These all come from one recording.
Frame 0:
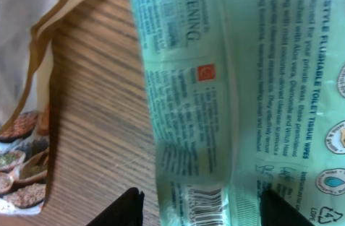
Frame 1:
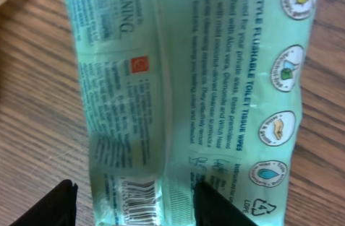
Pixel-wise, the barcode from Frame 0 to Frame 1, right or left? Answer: left
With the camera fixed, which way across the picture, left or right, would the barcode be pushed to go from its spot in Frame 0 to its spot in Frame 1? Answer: left
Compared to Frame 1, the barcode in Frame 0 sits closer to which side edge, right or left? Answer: right
